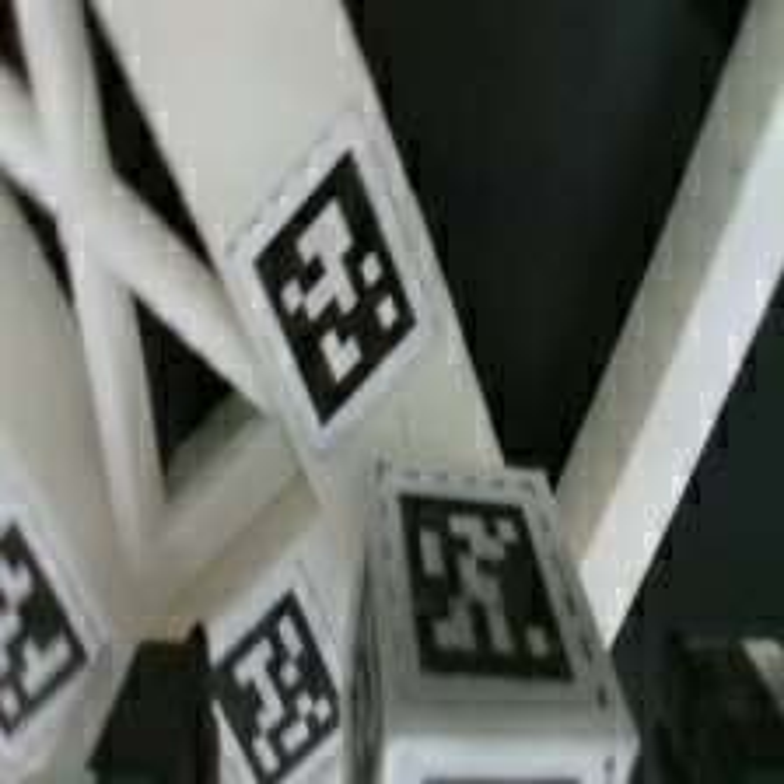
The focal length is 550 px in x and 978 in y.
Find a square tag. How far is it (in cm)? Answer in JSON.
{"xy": [327, 267], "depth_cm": 9.2}
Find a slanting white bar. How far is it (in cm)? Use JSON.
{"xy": [715, 264], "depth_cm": 16.3}
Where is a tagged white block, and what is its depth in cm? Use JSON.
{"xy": [481, 656], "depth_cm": 7.1}
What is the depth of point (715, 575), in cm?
21.8
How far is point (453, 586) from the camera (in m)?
0.076
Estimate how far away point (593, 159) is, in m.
0.187
